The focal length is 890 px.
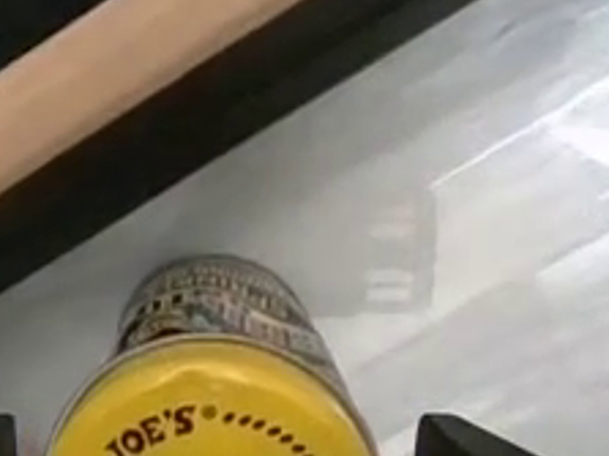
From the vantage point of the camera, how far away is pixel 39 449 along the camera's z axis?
0.22m

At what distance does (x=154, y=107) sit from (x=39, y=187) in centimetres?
3.3

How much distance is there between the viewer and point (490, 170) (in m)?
0.23

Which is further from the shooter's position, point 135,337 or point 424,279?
point 424,279

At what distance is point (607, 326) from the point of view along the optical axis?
232 mm

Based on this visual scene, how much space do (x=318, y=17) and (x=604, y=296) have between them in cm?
9.8

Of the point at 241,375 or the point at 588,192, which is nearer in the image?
the point at 241,375

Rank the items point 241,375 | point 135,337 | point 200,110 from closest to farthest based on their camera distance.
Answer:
point 241,375 < point 135,337 < point 200,110

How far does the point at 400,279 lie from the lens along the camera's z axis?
22.7cm

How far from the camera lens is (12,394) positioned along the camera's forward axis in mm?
222

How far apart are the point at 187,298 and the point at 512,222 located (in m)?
0.10

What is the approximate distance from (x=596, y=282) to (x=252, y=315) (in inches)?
4.03

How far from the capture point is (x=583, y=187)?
0.751 feet

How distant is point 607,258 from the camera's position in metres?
0.23

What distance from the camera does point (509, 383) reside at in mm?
232

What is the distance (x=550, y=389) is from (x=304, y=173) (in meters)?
0.08

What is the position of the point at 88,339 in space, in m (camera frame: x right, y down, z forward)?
(-0.056, 0.029, 0.222)

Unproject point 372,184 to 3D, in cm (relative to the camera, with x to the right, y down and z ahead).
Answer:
(1.5, -1.0, 22.5)

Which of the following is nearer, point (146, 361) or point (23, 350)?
point (146, 361)

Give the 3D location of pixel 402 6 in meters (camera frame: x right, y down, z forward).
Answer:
(0.021, -0.049, 0.209)

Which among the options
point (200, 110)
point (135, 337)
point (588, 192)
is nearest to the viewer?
point (135, 337)

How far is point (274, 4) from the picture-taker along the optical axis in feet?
0.69

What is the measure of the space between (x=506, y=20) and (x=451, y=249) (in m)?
0.06
